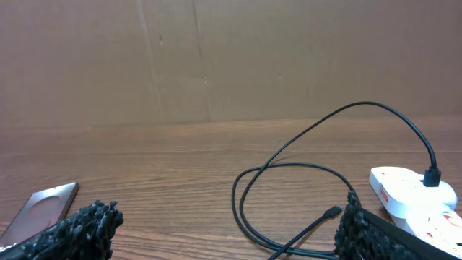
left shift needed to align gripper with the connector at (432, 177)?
no
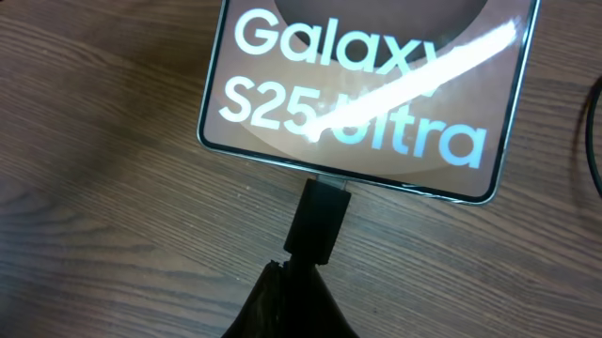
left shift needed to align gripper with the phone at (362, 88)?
no
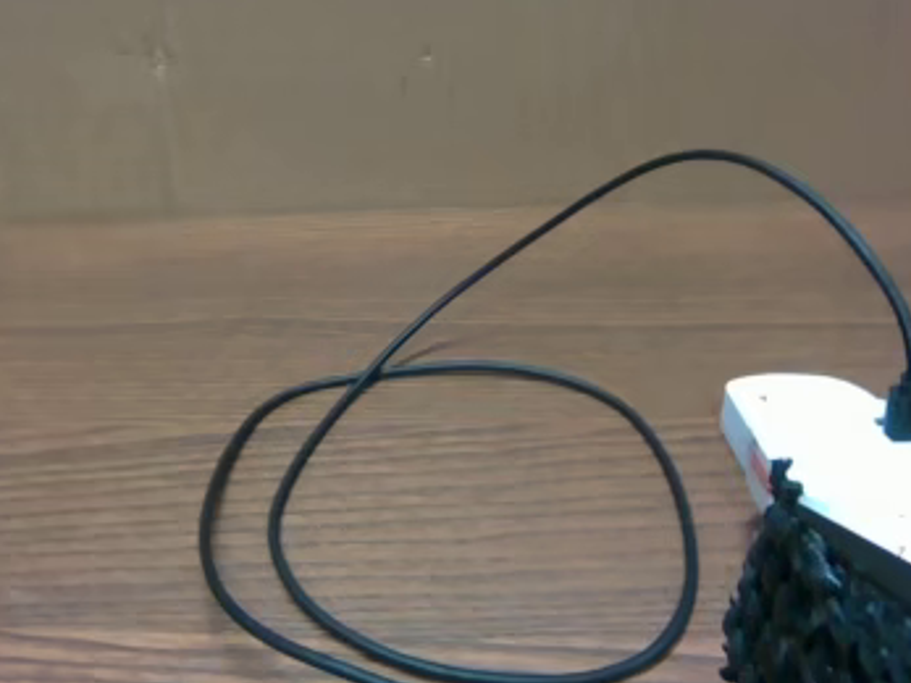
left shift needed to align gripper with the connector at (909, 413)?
no
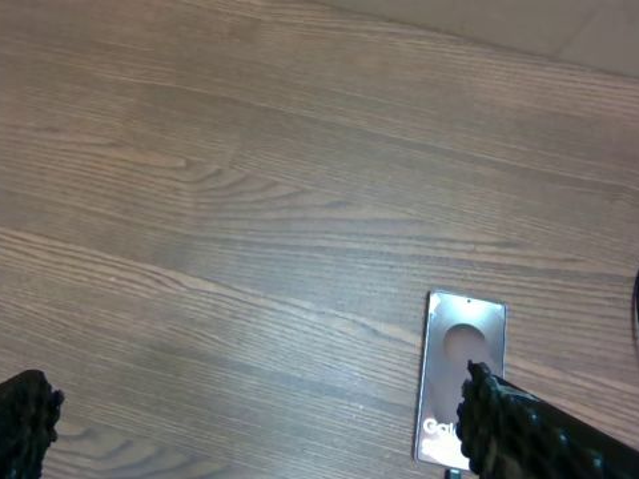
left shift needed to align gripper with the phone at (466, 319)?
no
